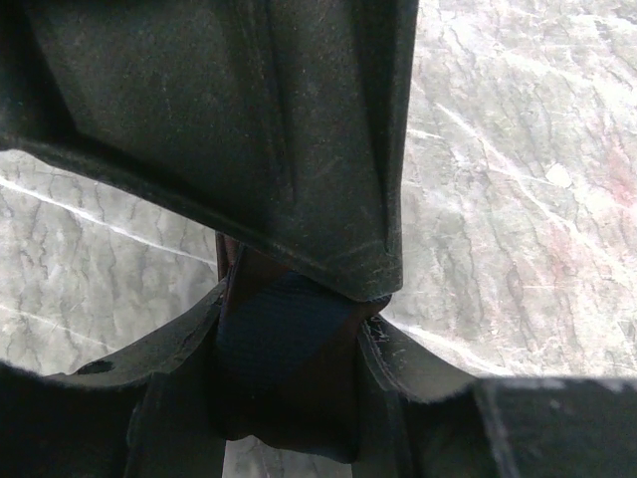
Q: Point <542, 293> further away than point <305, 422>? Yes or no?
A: yes
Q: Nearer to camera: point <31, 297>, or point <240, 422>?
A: point <240, 422>
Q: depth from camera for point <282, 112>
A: Roughly 0.074 metres from the viewpoint.
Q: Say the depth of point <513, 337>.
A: Depth: 0.156 metres.
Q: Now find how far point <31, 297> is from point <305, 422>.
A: Best guess: 0.115 metres.
